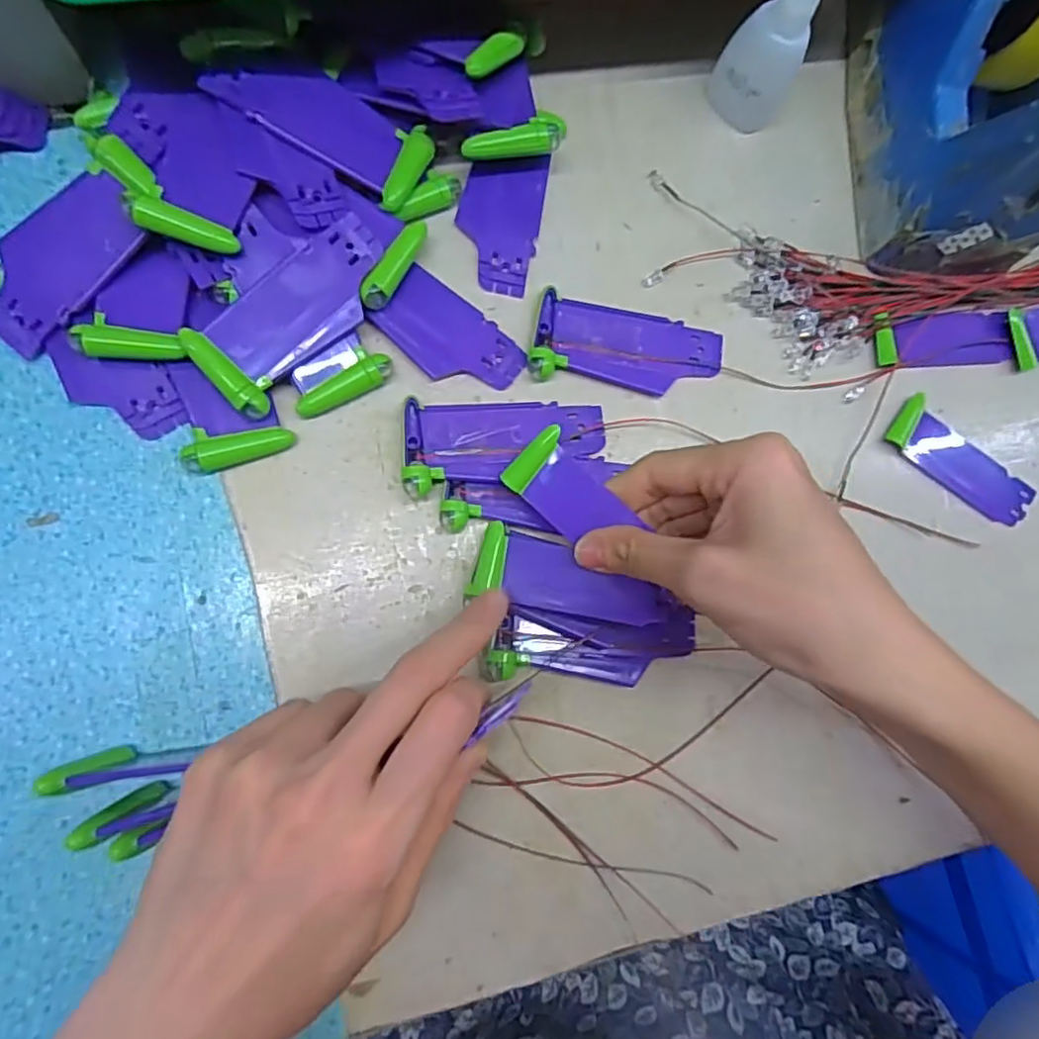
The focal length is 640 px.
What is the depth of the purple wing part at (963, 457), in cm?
31.1
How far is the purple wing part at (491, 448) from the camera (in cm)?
28.1
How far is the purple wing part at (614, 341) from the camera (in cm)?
29.5
